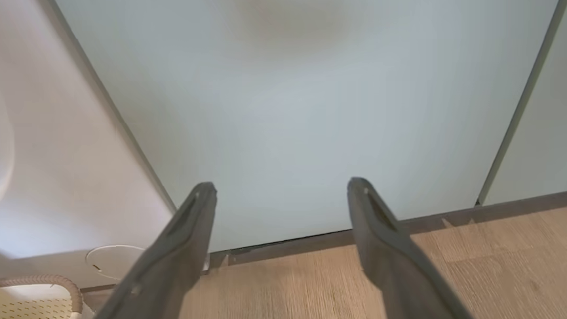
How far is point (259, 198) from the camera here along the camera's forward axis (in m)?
0.419

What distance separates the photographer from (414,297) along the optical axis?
0.070 metres

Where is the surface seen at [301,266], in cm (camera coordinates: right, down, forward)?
(3.1, 18.1, 55.1)

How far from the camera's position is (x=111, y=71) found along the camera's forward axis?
0.274 meters

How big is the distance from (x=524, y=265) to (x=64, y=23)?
66.8cm

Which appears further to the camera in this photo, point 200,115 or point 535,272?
point 535,272

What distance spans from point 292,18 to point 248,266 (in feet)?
1.409

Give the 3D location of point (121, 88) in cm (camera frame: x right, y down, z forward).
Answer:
(-14.6, -6.3, 28.7)

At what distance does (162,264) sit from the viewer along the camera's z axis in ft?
0.257

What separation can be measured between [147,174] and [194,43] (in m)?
0.172

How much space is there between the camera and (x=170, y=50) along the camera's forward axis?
10.57 inches

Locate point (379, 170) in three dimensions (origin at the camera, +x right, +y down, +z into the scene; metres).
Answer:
(0.121, 0.015, 0.408)

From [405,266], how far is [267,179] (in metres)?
0.323

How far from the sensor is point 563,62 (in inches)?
12.73

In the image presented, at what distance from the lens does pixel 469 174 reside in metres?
0.434

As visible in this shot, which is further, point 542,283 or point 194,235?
point 542,283

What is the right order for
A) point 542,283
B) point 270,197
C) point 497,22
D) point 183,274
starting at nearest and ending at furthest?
point 183,274
point 497,22
point 270,197
point 542,283

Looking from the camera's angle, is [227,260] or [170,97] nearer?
[170,97]

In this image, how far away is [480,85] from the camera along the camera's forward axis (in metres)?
0.333

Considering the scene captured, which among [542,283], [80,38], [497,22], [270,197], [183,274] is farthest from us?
[542,283]

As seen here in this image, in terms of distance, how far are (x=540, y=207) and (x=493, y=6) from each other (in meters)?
0.460

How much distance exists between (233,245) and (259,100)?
0.260 meters

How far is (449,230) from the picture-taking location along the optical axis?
1.861ft
